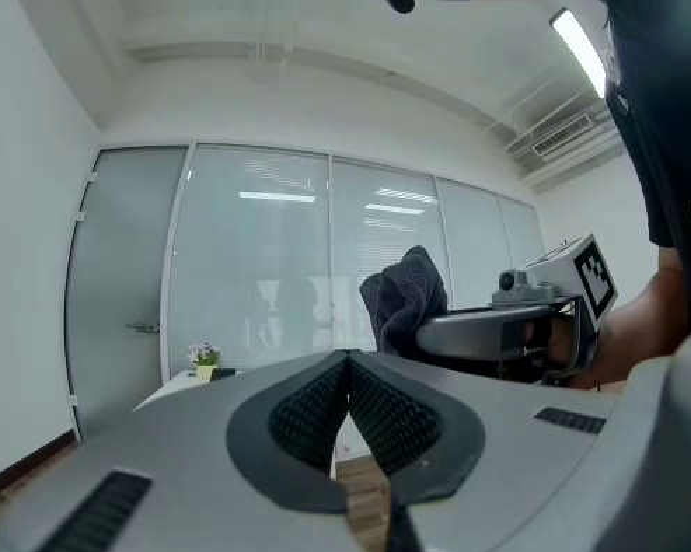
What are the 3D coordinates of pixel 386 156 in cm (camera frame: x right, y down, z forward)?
(36.3, -105.0, 165.7)

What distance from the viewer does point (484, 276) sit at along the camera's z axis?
5.999ft

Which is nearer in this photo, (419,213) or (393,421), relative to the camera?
(393,421)

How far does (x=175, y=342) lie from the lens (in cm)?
109.0

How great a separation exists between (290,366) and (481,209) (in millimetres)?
2475

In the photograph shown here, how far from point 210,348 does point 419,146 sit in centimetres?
238.4

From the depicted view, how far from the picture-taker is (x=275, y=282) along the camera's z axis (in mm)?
1309

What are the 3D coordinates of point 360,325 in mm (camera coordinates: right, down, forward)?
(103, 338, 1425)

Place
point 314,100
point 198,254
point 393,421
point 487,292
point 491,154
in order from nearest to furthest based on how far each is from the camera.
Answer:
1. point 393,421
2. point 198,254
3. point 314,100
4. point 487,292
5. point 491,154

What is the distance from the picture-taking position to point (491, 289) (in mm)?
1840

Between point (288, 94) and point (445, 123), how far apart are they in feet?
5.932

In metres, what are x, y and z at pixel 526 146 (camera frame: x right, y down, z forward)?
(2.611, -1.764, 2.114)

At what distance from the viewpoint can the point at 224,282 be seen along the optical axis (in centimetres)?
121.9

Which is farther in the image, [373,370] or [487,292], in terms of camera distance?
[487,292]

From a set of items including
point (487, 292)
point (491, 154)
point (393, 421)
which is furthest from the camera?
point (491, 154)

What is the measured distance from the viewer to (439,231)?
5.652 ft

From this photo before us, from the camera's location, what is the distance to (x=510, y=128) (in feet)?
6.464

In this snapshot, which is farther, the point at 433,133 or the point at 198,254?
the point at 433,133

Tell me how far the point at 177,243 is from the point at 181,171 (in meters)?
0.531

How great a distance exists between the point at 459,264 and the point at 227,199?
6.289 ft

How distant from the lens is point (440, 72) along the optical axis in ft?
4.729

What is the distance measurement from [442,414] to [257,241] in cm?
140.5

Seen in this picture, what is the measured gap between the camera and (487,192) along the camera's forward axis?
2.018m
